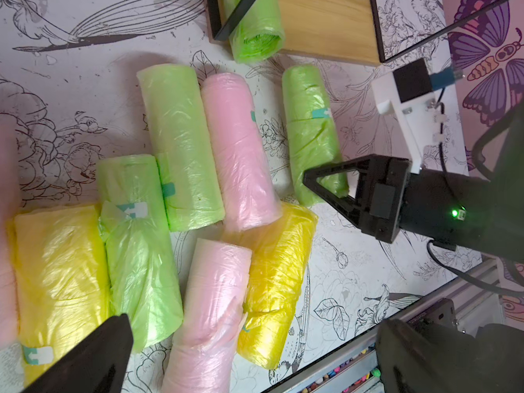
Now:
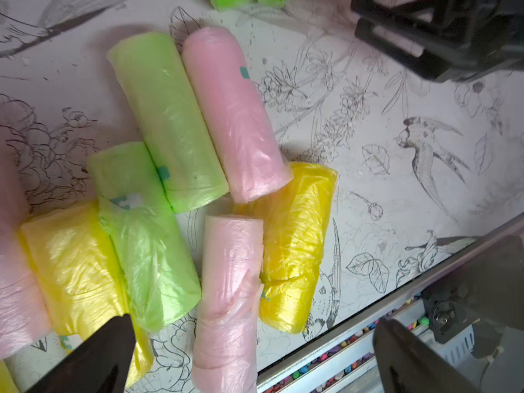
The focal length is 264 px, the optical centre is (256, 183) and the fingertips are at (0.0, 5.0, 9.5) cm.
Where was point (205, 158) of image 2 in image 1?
[210, 183]
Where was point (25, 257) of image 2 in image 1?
[9, 251]
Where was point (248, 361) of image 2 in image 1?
out of view
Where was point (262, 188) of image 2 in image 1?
[256, 220]
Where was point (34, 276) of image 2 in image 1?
[14, 274]
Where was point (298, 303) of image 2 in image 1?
[275, 337]
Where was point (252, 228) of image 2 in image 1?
[242, 255]
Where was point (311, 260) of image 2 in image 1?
[291, 295]
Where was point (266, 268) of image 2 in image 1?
[249, 299]
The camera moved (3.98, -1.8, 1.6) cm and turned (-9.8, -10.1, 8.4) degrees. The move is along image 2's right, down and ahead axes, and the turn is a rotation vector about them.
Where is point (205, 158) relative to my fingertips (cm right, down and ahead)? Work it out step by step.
Same point in image 1: (210, 183)
Lens distortion: small
With the camera's turn undone = (210, 183) rotated by (9.8, 10.1, -8.4) degrees = (254, 141)
Disparity in x = 254 − 205 = 49 px
Pixels from centre = 254 − 256 = -2 px
Depth = (focal length × move right − pixels from centre × move ahead) / disparity = (264 × 3.98 − (-2) × 1.6) / 49 = (1050.72 − (-3.2)) / 49 = 1053.92 / 49 = 21.5 cm
Right of the camera = (x − centre x) × depth / focal length = (205 − 256) × 21.5 / 264 = -4.2 cm
Down from the camera = (y − centre y) × depth / focal length = (158 − 183) × 21.5 / 264 = -2.0 cm
From the fingertips = (right, down, depth) − fingertips = (-4.2, -2.0, 21.5) − (0.0, 5.0, 9.5) = (-4.2, -7.0, 12.0) cm
Is that point where the fingertips would close? no
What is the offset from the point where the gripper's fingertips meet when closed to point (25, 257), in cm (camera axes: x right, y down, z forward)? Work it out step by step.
Same point in image 1: (9, 251)
Lens distortion: small
With the camera's turn undone = (9, 251) rotated by (9.8, 10.1, -8.4) degrees = (98, 226)
Disparity in x = 98 − 25 = 73 px
Pixels from centre = 98 − 256 = -158 px
Depth = (focal length × move right − pixels from centre × move ahead) / disparity = (264 × 3.98 − (-158) × 1.6) / 73 = (1050.72 − (-252.8)) / 73 = 1303.52 / 73 = 17.9 cm
Right of the camera ≈ -15.7 cm
Down from the camera ≈ 4.7 cm
From the fingertips = (right, down, depth) − fingertips = (-15.7, 4.7, 17.9) − (0.0, 5.0, 9.5) = (-15.7, -0.3, 8.4) cm
Is that point where the fingertips would close? no
